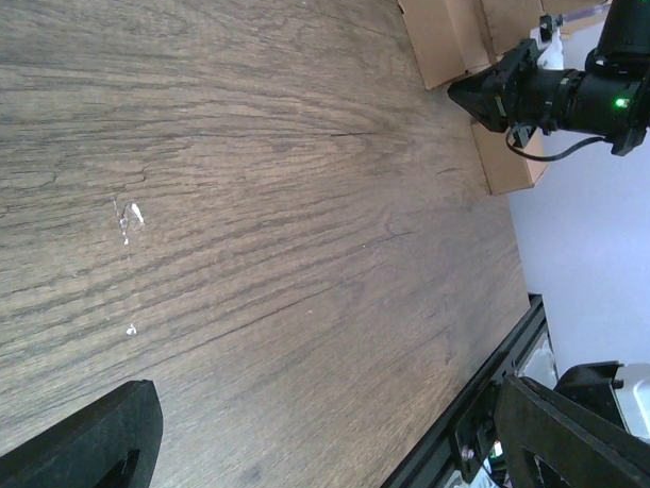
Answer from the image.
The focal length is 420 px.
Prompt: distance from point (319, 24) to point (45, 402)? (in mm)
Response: Somewhere around 351 mm.

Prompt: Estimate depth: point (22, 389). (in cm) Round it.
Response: Estimated at 18 cm.

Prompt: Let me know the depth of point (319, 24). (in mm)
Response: Around 376 mm.

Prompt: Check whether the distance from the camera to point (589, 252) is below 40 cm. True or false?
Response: False.

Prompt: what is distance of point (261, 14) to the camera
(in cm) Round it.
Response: That's 32 cm.

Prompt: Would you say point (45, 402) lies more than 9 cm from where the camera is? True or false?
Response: True.

